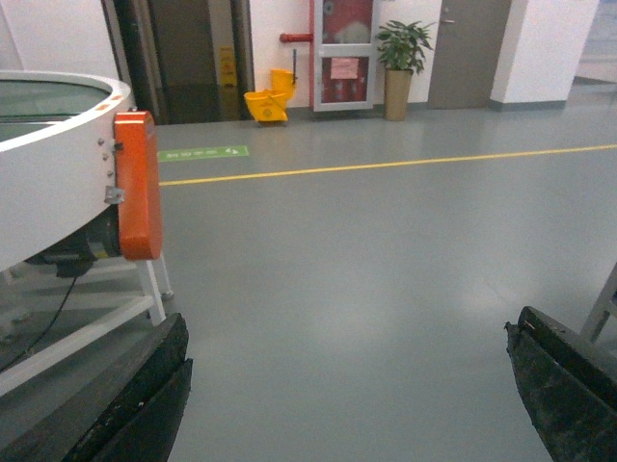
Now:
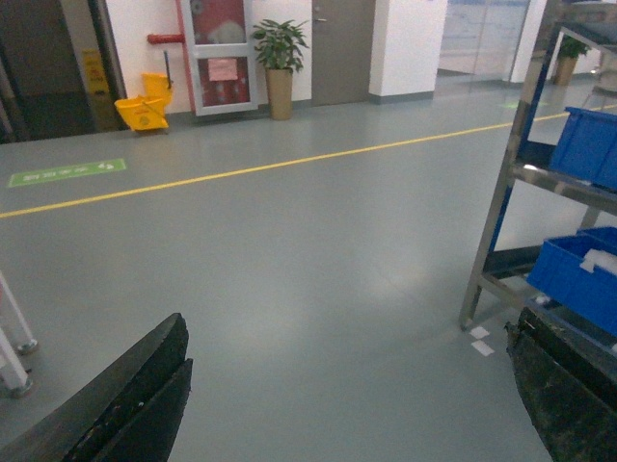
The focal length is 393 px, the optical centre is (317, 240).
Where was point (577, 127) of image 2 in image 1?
out of view
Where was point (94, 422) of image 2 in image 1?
on the gripper
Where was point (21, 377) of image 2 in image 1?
[162, 318]
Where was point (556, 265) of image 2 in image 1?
out of view
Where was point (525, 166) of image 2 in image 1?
out of view
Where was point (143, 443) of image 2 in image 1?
on the gripper
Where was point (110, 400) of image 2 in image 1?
on the gripper
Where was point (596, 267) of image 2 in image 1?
out of view
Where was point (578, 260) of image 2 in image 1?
out of view
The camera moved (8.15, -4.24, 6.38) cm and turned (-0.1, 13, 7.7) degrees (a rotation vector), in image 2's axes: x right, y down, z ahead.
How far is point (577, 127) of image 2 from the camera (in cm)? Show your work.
Same point in image 1: out of view, so can't triangulate
Depth ≈ 107.0 cm
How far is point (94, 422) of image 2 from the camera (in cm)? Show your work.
Same point in image 1: it moves with the camera, so can't triangulate
Depth ≈ 6.5 cm
